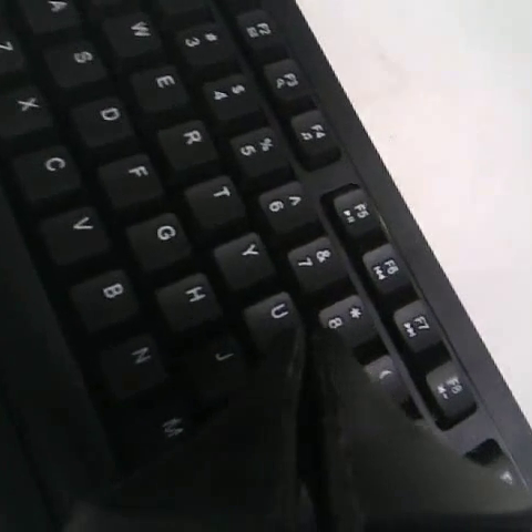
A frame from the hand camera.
Need to know: does aligning with the keyboard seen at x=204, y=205 require a leftward move of the jaws? -> Yep
How far must I push the gripper forward so the fingertips line up with the keyboard? Reply in plain English. -> The axial distance from the jaws to the keyboard is 5.0 centimeters.
To get the keyboard straight ahead of the gripper, up or down in its camera view? Reply in plain English. -> Going by the hand-eye camera, the hand must shift toward the keyboard up.
